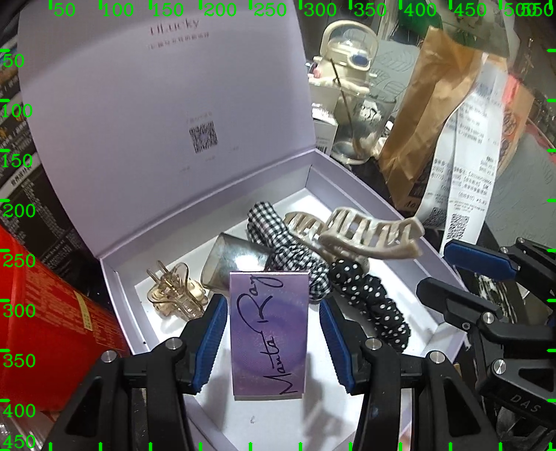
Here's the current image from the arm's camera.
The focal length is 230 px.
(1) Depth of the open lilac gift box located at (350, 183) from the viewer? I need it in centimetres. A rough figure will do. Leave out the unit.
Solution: 21
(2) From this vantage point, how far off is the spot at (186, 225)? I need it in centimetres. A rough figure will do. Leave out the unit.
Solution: 18
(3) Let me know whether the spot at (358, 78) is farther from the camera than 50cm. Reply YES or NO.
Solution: NO
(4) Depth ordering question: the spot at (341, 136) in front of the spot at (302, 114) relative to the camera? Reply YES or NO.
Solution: NO
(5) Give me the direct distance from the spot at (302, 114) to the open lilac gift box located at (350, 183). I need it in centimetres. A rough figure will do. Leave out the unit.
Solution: 8
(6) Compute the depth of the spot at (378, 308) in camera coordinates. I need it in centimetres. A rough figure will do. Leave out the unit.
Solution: 15
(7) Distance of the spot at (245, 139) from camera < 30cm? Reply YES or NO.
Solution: YES
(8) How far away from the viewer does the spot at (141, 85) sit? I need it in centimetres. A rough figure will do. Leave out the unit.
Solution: 10
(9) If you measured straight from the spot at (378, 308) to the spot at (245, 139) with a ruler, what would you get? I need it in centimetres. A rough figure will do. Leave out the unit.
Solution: 17
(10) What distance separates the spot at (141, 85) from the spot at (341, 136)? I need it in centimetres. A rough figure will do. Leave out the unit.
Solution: 27
